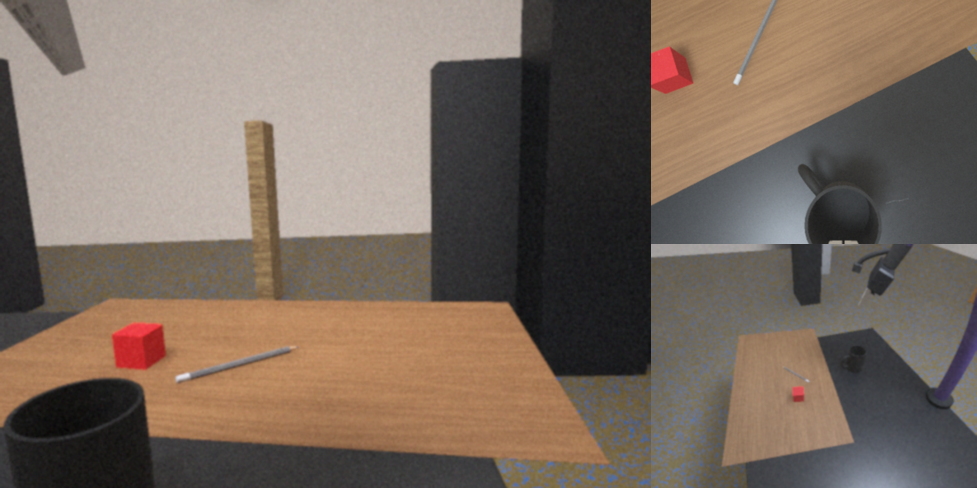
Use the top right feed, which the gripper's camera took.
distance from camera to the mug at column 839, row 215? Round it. From where the picture was taken, the mug at column 839, row 215 is about 14 inches away.
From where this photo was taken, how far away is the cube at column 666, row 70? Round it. From where the picture was taken, the cube at column 666, row 70 is about 15 inches away.
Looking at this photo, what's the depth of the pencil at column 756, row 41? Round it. The pencil at column 756, row 41 appears at a camera distance of 16 inches.
